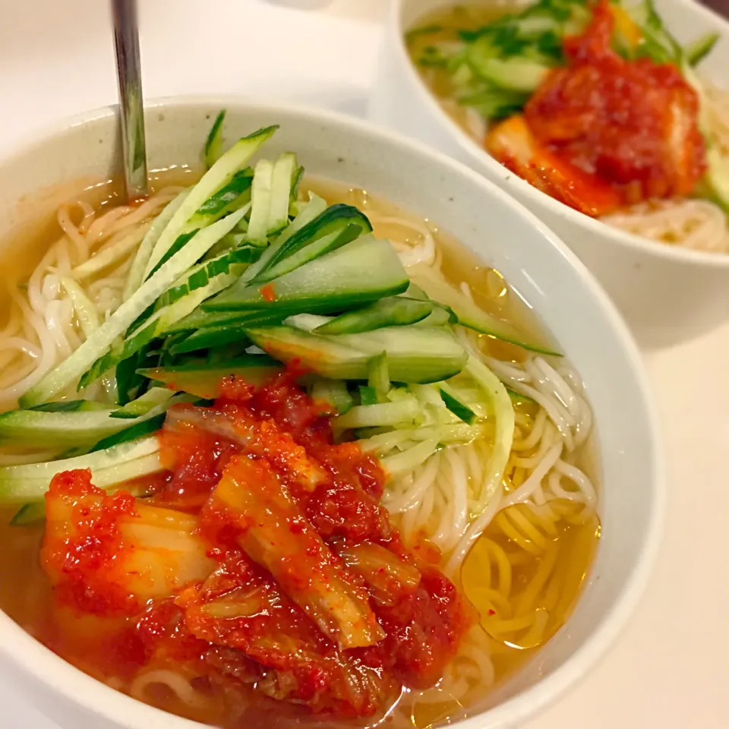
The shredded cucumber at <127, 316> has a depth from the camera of 0.263 m.
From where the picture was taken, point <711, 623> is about 0.289 m away.
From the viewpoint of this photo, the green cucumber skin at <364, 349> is 0.259 m away.
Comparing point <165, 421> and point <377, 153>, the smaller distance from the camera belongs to point <165, 421>.
